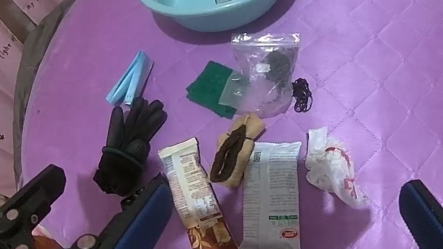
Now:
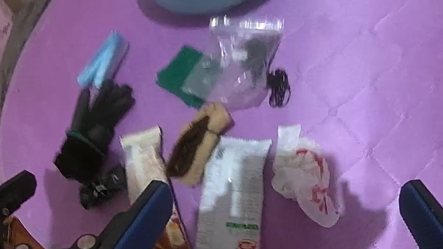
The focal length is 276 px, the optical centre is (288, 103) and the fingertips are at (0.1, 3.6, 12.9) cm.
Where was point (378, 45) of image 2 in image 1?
[383, 50]
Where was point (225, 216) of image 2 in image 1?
[267, 210]
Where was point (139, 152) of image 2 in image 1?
[180, 162]
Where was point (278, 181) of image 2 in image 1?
[313, 176]
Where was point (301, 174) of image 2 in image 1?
[331, 168]
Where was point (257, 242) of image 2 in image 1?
[297, 230]
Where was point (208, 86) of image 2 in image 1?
[240, 98]
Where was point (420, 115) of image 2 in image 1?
[424, 110]
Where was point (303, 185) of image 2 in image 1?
[336, 176]
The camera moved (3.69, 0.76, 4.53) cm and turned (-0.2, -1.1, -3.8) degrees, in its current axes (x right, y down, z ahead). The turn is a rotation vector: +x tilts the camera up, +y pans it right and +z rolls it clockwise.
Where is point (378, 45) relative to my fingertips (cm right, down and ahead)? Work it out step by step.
Same point in image 1: (383, 50)
Lens distortion: too large to triangulate
Depth ≈ 34.4 cm
Right of the camera ≈ 11.9 cm
Down from the camera ≈ -7.7 cm
From the fingertips = (right, down, depth) - fingertips = (11.9, -7.7, 34.4) - (0.1, 3.6, 12.9) = (11.8, -11.3, 21.5) cm
Between the fingers? no
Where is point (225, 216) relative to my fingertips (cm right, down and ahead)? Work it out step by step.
Same point in image 1: (267, 210)
Lens distortion: too large to triangulate
Depth ≈ 25.0 cm
Right of the camera ≈ -6.2 cm
Down from the camera ≈ 11.1 cm
From the fingertips = (right, down, depth) - fingertips = (-6.2, 11.1, 25.0) - (0.1, 3.6, 12.9) = (-6.3, 7.5, 12.1) cm
Between the fingers? no
